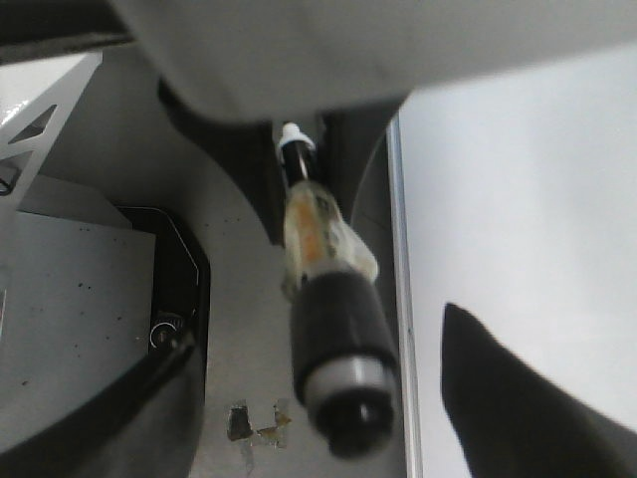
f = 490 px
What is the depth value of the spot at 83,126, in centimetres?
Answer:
112.1 cm
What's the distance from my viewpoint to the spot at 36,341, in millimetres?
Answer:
577 mm
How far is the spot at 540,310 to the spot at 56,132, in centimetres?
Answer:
44.9 cm
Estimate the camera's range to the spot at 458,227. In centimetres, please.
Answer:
43.3 cm
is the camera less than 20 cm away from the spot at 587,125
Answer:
No
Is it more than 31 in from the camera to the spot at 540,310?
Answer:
No
